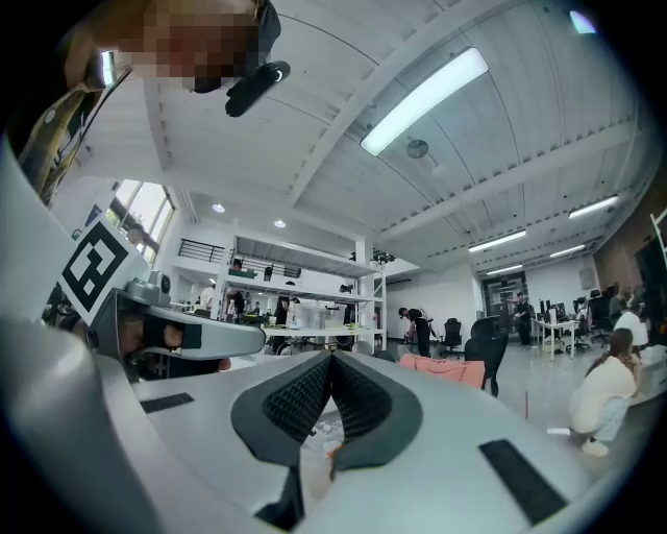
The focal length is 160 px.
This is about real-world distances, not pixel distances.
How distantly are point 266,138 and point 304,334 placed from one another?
83.29 inches

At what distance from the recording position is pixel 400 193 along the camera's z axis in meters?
2.07

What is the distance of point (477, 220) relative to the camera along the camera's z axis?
85.99 inches

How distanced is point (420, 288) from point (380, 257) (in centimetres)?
181.2

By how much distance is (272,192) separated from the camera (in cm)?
210.6

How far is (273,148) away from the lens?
4.855ft

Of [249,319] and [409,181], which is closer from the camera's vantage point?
[249,319]

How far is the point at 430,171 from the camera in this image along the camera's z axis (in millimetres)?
1611

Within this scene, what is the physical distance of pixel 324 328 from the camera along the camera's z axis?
1663mm

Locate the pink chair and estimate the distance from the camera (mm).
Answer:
[450, 368], 817 mm

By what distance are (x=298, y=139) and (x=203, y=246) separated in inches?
277.50

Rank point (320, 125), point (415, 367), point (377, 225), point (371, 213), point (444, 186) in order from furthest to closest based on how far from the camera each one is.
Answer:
point (377, 225) → point (371, 213) → point (444, 186) → point (320, 125) → point (415, 367)

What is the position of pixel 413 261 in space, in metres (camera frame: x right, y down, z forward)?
(2.061, -0.276, 3.848)

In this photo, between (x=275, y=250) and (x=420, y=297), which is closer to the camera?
(x=275, y=250)

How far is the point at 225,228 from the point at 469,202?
8.47 meters

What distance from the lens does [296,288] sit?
152.3 cm

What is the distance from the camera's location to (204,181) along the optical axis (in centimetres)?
167.8

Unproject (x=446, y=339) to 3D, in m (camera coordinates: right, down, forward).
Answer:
(3.342, 2.015, 3.885)
